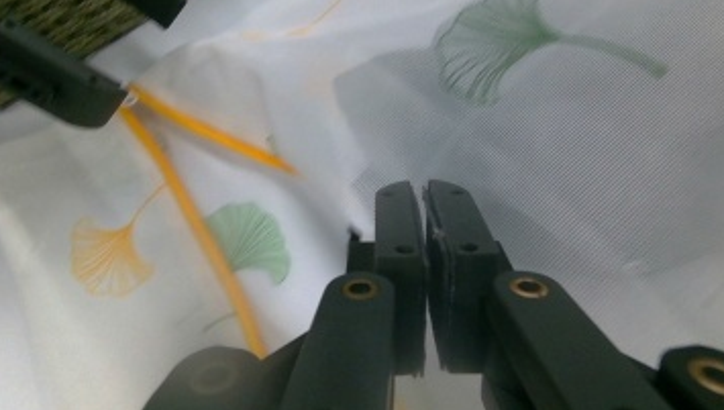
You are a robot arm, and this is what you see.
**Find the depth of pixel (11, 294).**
21.3 cm

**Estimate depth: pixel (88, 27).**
27.9 cm

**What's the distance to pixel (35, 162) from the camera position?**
25.1 cm

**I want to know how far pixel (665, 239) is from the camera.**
16.3 cm

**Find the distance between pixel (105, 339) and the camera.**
19.2 cm

